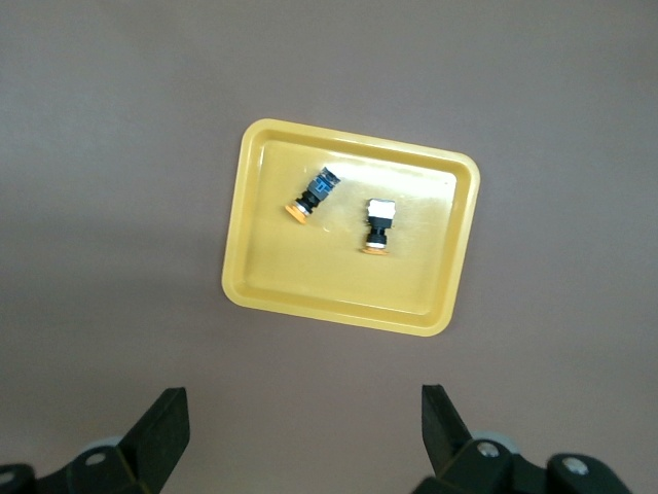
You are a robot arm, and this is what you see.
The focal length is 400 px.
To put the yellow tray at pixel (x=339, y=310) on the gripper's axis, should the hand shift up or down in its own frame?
down
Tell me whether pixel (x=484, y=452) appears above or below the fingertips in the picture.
below
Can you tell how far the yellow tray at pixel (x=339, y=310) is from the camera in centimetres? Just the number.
58.0
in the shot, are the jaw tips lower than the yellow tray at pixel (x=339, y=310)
yes
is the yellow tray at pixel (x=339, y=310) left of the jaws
no
